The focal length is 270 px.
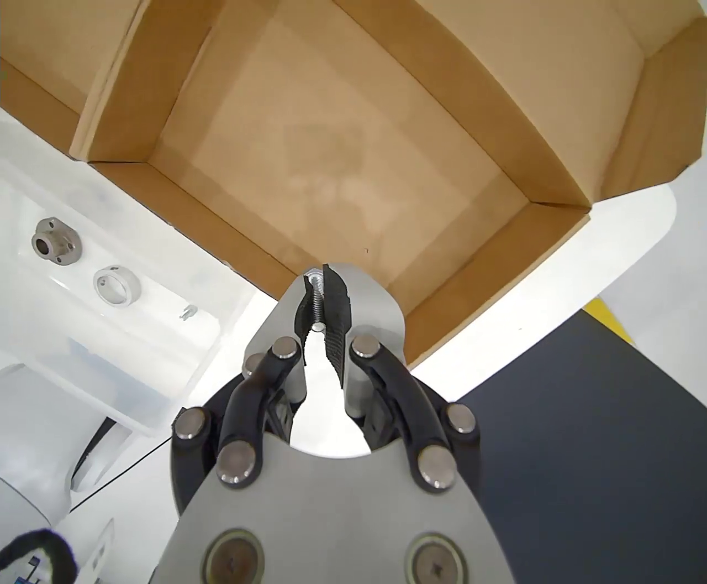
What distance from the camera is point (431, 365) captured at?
1.046 ft

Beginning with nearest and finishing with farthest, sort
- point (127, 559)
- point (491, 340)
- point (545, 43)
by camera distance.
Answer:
point (545, 43) < point (491, 340) < point (127, 559)

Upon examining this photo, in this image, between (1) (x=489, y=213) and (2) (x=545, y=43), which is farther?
(1) (x=489, y=213)

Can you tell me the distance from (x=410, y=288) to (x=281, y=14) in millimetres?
260

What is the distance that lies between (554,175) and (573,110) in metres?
0.045

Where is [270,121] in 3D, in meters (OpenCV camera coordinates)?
(-0.056, -0.141, 0.228)

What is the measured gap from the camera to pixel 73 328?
1.149ft

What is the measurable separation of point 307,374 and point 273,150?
0.261 m

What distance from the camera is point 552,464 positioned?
64.4 centimetres

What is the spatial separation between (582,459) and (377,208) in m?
0.856

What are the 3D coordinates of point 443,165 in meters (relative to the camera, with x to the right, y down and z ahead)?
(0.096, -0.104, 0.228)

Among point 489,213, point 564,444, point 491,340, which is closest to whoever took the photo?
point 489,213

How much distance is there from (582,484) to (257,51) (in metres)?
1.011

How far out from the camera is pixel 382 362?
0.082 metres

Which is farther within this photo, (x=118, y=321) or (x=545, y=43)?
(x=118, y=321)

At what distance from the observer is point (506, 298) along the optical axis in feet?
0.897

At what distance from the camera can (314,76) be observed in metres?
0.211

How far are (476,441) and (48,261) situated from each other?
18.06 inches

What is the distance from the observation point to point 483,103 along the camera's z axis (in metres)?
0.172

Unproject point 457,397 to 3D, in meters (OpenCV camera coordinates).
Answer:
(0.159, 0.149, 0.336)

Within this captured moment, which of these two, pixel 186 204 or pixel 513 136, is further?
pixel 186 204

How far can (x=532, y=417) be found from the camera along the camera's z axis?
2.493ft

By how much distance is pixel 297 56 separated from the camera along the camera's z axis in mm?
207
